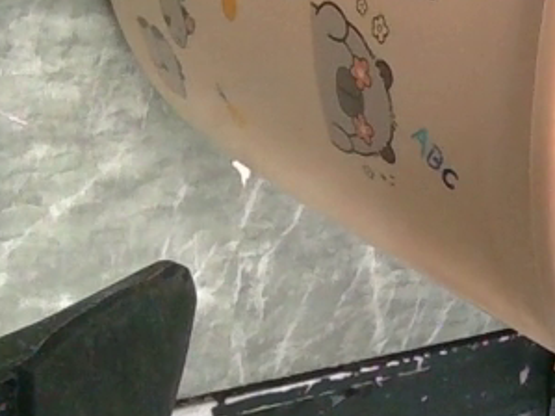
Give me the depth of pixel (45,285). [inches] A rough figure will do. 14 inches
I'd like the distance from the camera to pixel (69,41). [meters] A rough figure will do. 0.33 meters
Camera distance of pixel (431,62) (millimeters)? 140 millimeters
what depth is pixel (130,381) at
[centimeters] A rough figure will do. 13 centimeters
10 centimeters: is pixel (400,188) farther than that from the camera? yes
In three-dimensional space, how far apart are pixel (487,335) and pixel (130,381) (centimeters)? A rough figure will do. 43 centimeters
